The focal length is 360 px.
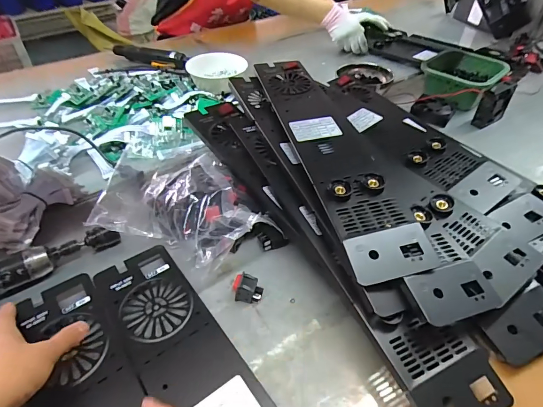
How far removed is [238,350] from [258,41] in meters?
1.272

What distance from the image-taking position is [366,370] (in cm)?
39.6

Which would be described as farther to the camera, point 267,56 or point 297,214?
point 267,56

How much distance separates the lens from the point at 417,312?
36.6 centimetres

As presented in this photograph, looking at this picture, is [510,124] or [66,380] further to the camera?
[510,124]

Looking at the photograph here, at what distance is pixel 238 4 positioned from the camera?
124.1 cm

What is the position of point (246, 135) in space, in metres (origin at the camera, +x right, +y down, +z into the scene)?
(-0.040, -0.108, 0.569)

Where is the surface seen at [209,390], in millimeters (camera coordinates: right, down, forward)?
(-63, 190, 367)

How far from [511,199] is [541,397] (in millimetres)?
250

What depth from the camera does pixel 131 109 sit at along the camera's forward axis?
73.7 cm

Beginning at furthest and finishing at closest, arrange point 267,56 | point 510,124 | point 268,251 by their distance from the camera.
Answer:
1. point 267,56
2. point 510,124
3. point 268,251

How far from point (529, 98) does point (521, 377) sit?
737 millimetres

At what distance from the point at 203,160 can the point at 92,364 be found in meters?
0.290

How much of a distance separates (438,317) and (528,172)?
45.2 cm

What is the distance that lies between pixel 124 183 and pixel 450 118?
661mm

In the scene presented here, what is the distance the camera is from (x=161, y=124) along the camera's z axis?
0.702 meters

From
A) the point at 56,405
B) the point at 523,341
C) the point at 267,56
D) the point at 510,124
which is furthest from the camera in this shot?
the point at 267,56

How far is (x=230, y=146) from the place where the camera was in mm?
571

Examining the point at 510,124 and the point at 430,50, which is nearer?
the point at 510,124

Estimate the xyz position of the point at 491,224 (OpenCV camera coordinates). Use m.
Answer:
(0.276, 0.026, 0.454)

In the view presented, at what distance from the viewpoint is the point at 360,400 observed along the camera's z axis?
0.374 meters

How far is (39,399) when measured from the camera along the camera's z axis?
0.362 meters

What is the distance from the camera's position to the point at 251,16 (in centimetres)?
129.5
